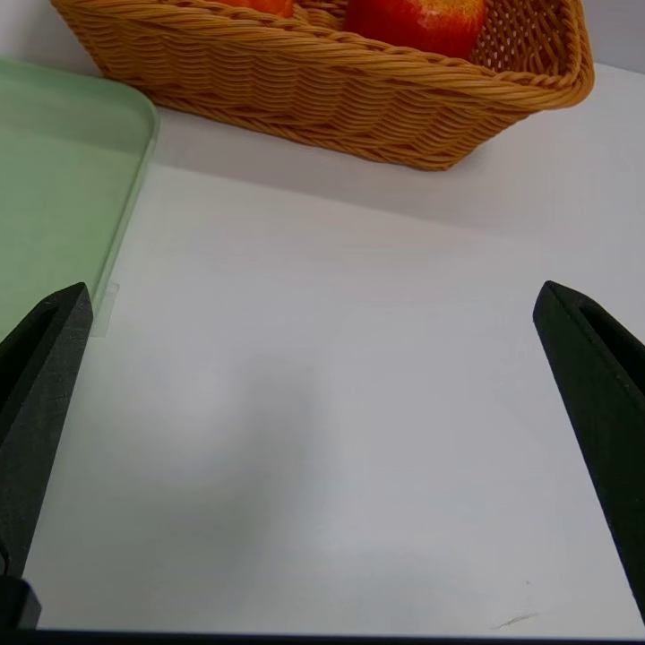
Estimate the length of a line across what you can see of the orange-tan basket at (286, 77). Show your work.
True span: about 24.4 cm
Opposite edges: (130, 85), (592, 85)
Apparent span = 592 - 130 = 462 px
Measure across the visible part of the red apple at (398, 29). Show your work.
True span: about 7.5 cm
Opposite edges: (344, 29), (480, 29)
Apparent span = 480 - 344 = 136 px
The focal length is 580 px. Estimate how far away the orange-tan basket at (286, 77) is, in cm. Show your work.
Depth = focal length * true span / apparent span = 580 * 24.4 / 462 = 30.6 cm
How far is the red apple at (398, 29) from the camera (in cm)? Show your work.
Depth = focal length * true span / apparent span = 580 * 7.5 / 136 = 32.0 cm
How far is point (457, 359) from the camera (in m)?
0.292
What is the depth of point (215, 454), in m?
0.249
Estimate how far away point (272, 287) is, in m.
0.296
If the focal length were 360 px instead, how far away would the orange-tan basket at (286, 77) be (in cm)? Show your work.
Depth = focal length * true span / apparent span = 360 * 24.4 / 462 = 19.0 cm
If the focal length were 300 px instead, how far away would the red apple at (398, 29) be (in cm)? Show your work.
Depth = focal length * true span / apparent span = 300 * 7.5 / 136 = 16.5 cm
